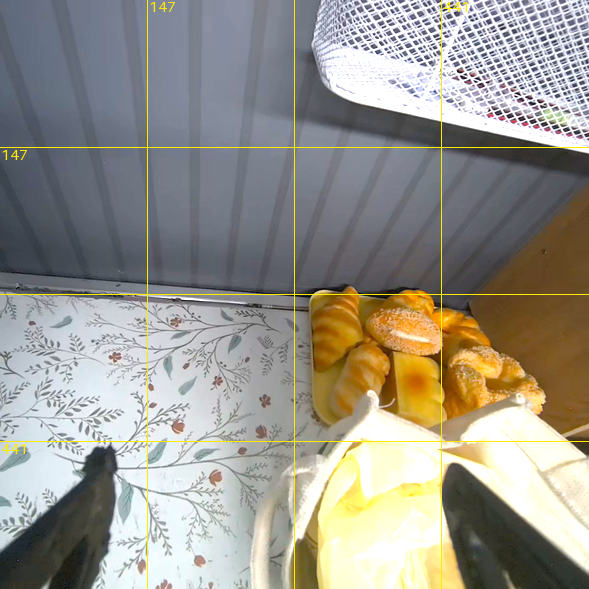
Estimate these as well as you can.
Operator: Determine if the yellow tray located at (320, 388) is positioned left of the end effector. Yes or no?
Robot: no
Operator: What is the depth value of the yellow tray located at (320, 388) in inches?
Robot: Roughly 18.7 inches from the viewpoint.
